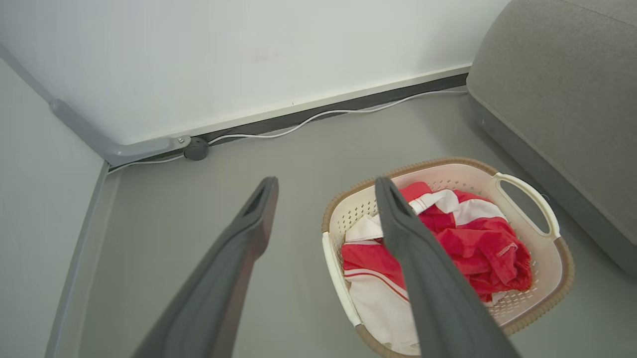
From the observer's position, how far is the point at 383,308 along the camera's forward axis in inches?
13.87

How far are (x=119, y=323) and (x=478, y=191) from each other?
1.976ft

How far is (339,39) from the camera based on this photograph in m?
0.513

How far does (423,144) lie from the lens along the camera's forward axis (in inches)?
22.07

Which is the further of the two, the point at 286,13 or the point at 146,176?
the point at 146,176

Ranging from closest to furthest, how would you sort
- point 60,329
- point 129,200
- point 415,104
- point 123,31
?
point 60,329 → point 123,31 → point 129,200 → point 415,104

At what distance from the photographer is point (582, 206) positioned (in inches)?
13.99

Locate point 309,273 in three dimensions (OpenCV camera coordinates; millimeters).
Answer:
(-14, 169, 406)

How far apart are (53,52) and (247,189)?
1.334 ft

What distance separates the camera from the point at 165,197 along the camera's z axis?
51.8cm

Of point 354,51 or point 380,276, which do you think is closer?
point 380,276

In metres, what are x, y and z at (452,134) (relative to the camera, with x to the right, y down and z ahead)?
(0.319, -0.090, 0.571)

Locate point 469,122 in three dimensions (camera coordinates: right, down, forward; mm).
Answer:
(374, -124, 592)

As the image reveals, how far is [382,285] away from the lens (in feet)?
1.195

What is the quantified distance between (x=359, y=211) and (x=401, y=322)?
0.168 metres

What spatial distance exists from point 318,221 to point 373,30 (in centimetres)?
42.1

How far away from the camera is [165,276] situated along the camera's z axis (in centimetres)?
41.6

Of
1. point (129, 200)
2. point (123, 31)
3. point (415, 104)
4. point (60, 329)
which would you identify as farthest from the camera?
point (415, 104)

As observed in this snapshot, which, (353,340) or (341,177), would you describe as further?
(341,177)

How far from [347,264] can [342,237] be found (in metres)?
0.042

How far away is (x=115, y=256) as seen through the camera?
17.40 inches

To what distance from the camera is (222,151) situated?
23.19 inches

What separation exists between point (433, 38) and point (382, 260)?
1.737 ft
